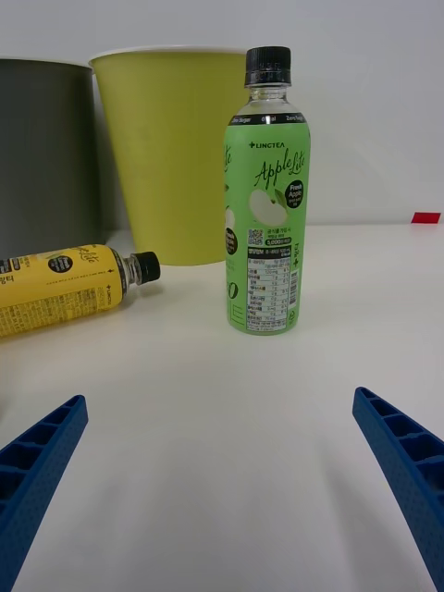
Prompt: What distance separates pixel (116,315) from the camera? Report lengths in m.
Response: 0.345 metres

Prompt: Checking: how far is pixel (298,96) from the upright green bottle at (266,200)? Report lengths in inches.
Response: 14.2 inches

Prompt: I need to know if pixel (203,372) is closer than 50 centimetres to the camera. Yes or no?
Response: Yes

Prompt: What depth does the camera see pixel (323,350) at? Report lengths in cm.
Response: 28.7 centimetres

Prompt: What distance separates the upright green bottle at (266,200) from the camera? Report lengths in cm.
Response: 25.3 centimetres

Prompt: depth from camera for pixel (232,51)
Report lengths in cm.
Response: 35.5 centimetres

